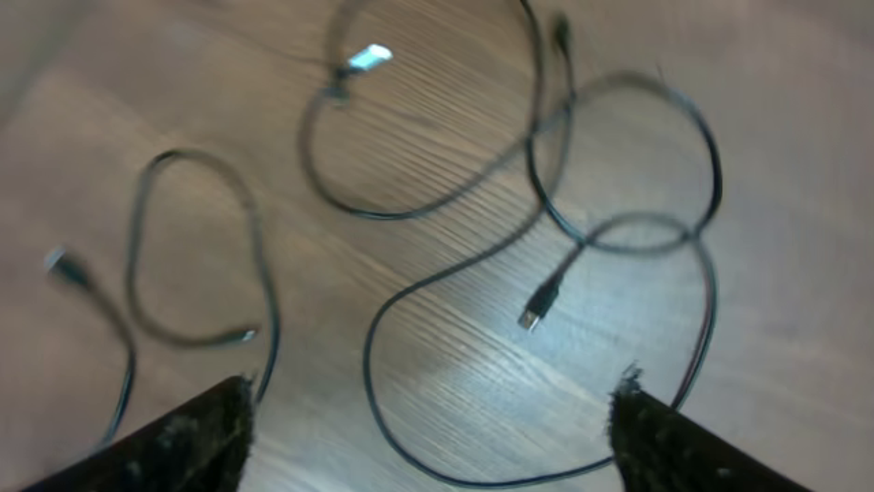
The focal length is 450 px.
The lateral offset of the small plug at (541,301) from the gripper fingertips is 8 cm right.
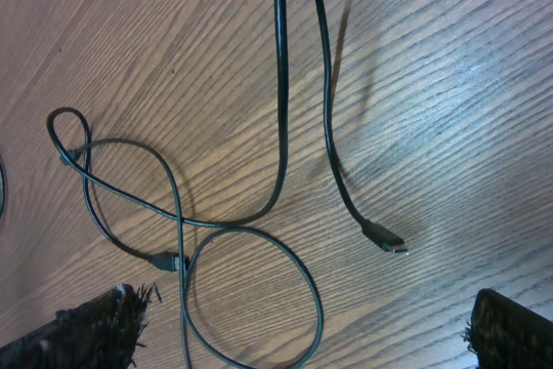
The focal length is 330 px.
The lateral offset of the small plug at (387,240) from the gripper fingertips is 5 cm right.
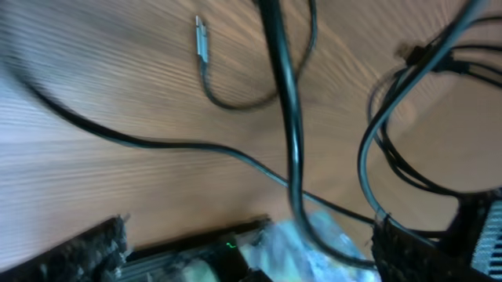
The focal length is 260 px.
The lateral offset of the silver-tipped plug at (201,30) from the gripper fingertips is 4 cm left.
